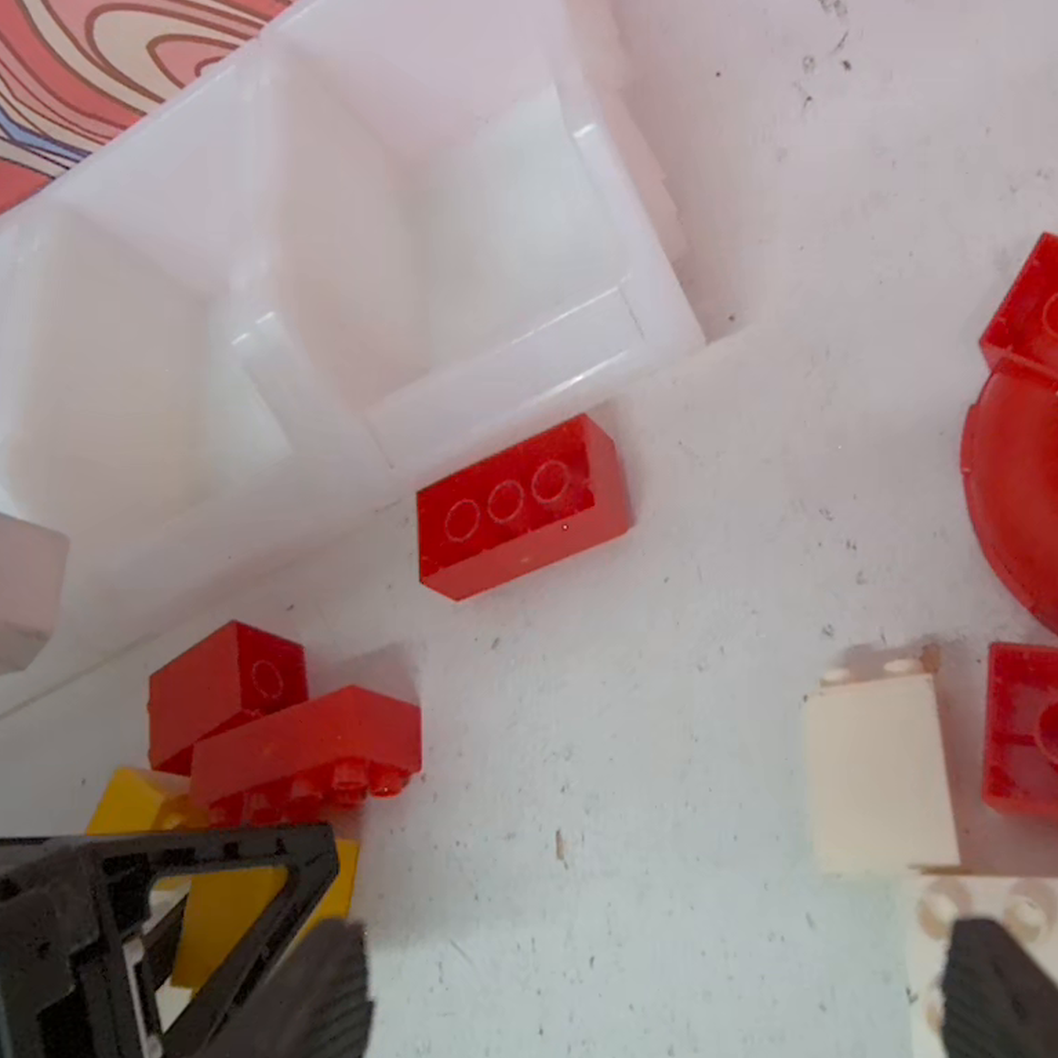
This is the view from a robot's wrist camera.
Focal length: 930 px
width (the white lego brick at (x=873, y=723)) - 3.1 cm
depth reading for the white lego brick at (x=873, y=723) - 21.5 cm
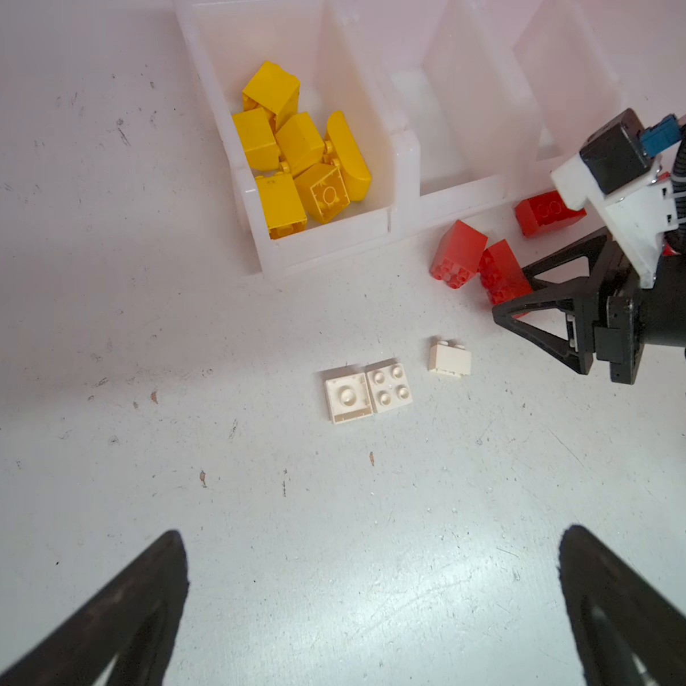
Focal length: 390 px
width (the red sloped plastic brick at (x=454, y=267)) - 3.8 cm
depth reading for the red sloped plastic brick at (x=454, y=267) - 33.0 cm
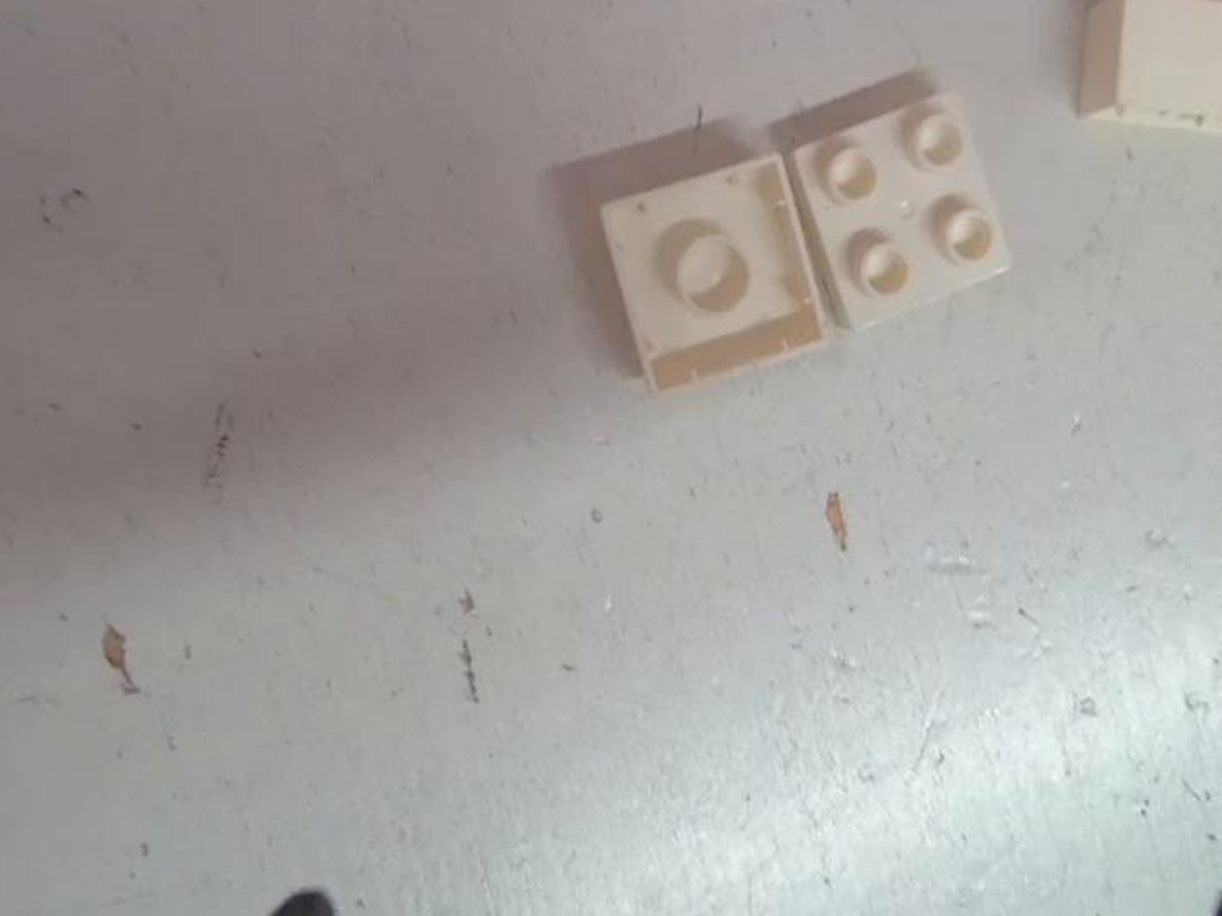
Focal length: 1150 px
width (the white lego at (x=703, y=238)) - 3.2 cm
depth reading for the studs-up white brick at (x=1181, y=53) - 20.2 cm
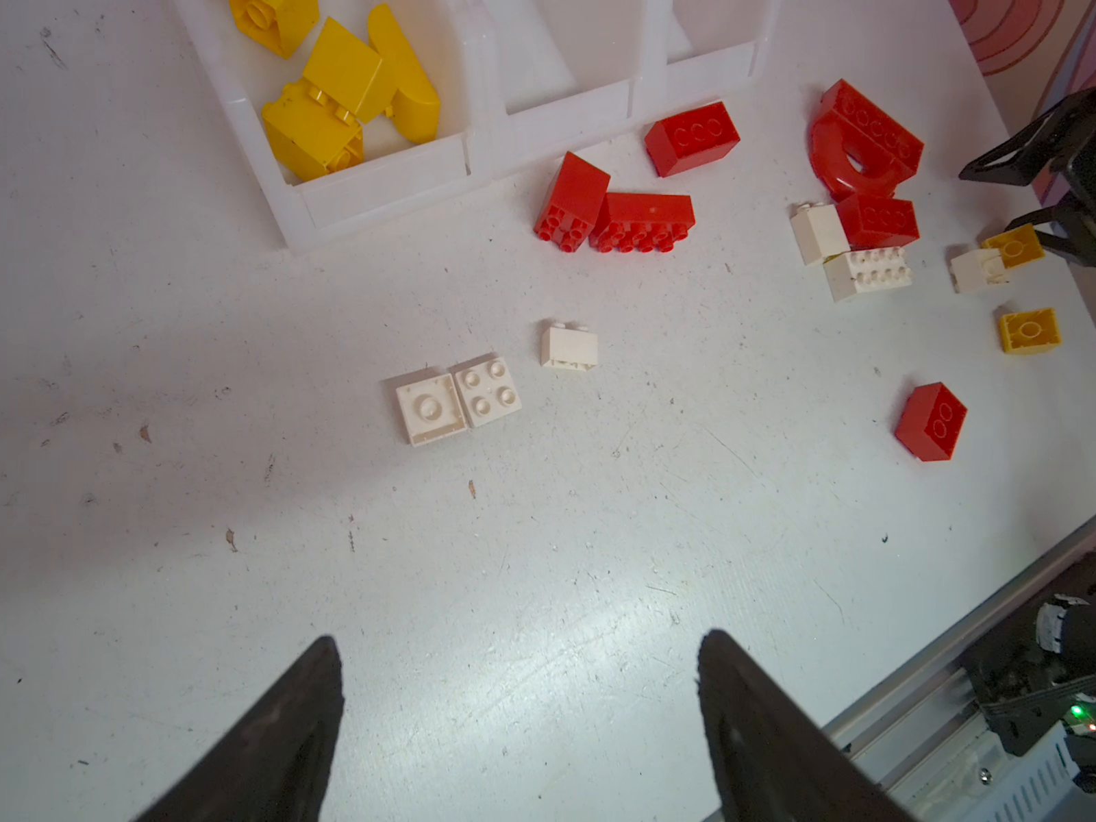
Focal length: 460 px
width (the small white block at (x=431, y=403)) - 3.2 cm
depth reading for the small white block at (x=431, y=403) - 26.0 cm
